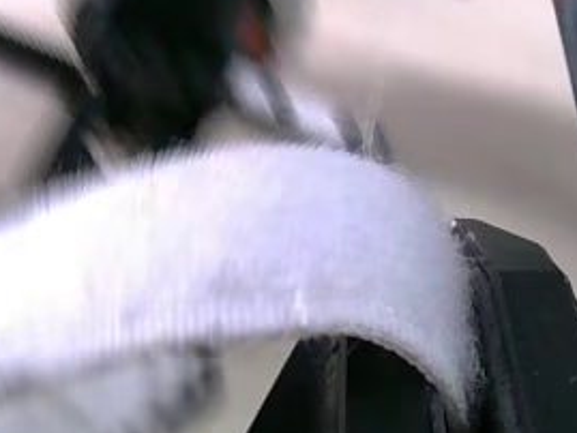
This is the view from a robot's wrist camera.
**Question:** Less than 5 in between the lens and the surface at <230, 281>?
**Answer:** Yes.

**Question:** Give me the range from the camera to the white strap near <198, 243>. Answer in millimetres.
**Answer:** About 65 mm.

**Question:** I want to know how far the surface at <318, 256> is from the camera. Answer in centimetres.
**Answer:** 6.5 cm from the camera.

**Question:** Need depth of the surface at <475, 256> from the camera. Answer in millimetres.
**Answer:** About 75 mm from the camera.

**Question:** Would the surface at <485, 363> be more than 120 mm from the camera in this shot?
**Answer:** No.

